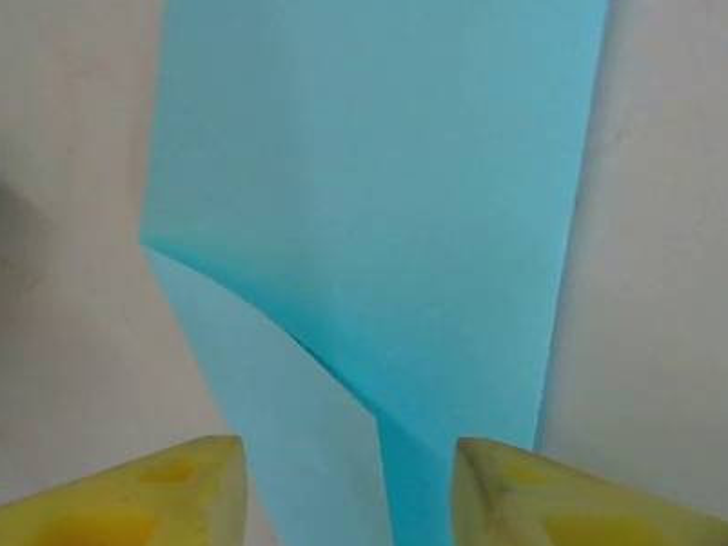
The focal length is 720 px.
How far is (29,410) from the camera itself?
0.20 meters

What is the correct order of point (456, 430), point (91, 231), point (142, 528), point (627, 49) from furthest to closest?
point (91, 231) > point (456, 430) > point (627, 49) > point (142, 528)

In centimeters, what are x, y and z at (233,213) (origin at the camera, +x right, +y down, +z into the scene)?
(-2.8, -1.3, 14.9)

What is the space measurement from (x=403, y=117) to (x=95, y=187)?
0.289 feet

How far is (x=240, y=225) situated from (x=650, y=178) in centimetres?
8.1

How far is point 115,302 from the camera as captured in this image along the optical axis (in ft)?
0.57

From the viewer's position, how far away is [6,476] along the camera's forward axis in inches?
8.23

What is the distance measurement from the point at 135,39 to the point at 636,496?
0.14m

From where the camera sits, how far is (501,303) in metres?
0.12

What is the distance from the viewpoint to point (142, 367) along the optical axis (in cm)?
17.1

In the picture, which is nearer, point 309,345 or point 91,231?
point 309,345

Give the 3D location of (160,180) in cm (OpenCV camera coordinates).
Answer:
(-4.6, -2.1, 16.0)

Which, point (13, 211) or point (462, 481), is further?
point (13, 211)

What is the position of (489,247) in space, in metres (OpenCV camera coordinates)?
(0.021, -0.004, 0.120)

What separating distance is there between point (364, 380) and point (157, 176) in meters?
0.07

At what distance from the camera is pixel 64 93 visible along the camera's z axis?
0.18m

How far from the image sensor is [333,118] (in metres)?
0.13

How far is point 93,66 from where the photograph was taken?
0.17 m

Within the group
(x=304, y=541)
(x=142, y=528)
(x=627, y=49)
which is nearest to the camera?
(x=142, y=528)

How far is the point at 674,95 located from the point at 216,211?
92 mm

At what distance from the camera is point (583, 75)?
10.8cm

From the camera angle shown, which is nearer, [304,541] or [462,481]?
[462,481]

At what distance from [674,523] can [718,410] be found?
0.04 m
